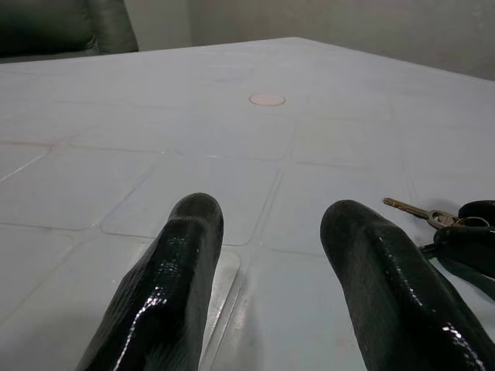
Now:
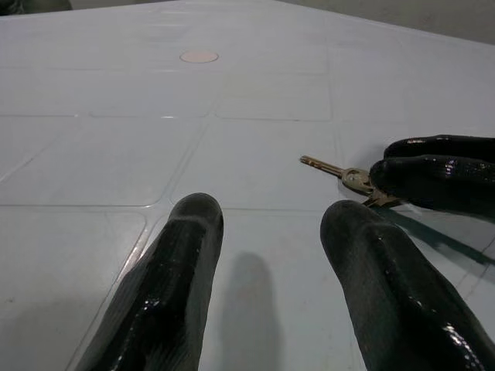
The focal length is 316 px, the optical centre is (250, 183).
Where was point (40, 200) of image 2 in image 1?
[144, 232]
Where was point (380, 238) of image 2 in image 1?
on the gripper
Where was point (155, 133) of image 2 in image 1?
[237, 174]
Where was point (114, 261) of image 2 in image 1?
[218, 298]
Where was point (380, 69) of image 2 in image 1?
[447, 119]
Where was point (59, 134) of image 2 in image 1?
[151, 169]
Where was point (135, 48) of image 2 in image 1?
[207, 88]
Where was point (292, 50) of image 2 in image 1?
[355, 96]
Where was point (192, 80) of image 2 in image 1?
[263, 123]
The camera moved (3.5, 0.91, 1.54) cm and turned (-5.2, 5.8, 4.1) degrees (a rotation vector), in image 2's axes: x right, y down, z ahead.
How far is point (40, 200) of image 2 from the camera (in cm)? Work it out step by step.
In image 1: (144, 232)
Lens distortion: small
Without the rotation = (144, 232) rotated by (5.2, -5.8, -4.1) degrees = (111, 213)
Parallax in x = 111 - 40 = 71 px
Pixels from centre = 111 - 250 = -139 px
Depth = (focal length * move right - pixels from centre * move ahead) / parallax = (316 * 3.5 - (-139) * 1.54) / 71 = (1106 - (-214.06)) / 71 = 1320.06 / 71 = 18.6 cm
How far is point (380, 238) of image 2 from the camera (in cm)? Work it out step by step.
In image 1: it moves with the camera, so can't triangulate
Estimated depth ≈ 7.3 cm
